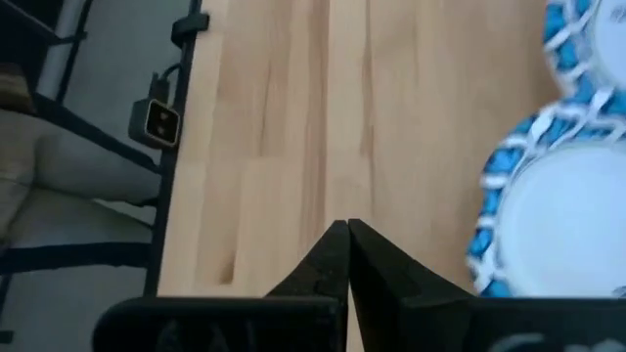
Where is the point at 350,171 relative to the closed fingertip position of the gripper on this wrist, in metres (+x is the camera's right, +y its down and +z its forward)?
(0.024, -0.025, 0.197)

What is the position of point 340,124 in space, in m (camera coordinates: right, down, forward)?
(0.026, -0.054, 0.322)

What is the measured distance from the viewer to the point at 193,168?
14.39 inches

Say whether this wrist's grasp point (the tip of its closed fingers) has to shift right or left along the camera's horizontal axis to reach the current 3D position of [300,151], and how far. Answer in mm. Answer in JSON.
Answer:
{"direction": "left", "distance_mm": 25}

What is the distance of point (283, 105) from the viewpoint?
0.350 meters

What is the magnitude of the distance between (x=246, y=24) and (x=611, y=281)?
43.2 cm

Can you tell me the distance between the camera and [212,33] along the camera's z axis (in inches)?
16.32

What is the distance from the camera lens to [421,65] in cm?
31.1

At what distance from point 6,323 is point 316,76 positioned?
2.285m

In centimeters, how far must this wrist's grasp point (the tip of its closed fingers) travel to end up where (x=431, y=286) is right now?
5.0

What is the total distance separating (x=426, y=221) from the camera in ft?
0.895

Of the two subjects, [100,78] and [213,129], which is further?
[100,78]

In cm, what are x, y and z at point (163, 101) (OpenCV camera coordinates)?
(-17.7, -9.0, 36.8)

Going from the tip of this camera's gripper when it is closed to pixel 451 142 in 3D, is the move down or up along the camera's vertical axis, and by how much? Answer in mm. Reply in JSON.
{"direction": "up", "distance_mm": 51}

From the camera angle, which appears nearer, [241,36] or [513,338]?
[513,338]

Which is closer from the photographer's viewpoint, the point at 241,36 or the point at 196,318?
the point at 196,318

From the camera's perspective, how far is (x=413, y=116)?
11.83 inches

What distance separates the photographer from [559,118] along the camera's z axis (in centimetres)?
20.1

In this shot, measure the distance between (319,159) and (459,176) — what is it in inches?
5.13

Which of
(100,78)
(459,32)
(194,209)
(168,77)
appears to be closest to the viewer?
(459,32)

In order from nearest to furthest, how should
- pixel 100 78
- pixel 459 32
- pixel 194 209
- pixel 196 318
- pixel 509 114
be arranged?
pixel 196 318, pixel 509 114, pixel 459 32, pixel 194 209, pixel 100 78

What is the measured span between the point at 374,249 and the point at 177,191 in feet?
1.095

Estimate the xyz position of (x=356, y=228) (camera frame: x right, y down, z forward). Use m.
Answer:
(0.013, 0.015, 0.097)

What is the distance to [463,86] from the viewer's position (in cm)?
29.3

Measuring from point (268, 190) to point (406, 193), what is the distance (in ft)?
0.452

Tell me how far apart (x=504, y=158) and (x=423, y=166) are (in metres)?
0.090

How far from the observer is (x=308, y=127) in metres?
0.332
